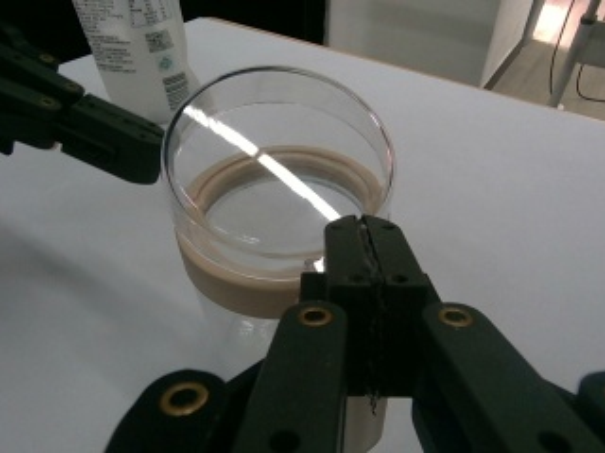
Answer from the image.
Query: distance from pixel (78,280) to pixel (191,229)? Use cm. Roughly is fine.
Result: 16 centimeters
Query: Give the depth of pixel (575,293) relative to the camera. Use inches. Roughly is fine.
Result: 9 inches
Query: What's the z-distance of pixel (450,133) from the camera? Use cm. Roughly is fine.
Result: 36 centimeters
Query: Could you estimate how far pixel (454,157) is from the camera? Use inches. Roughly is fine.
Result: 13 inches
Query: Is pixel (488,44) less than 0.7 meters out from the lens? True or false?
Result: False
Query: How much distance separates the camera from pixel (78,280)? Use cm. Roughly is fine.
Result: 25 centimeters
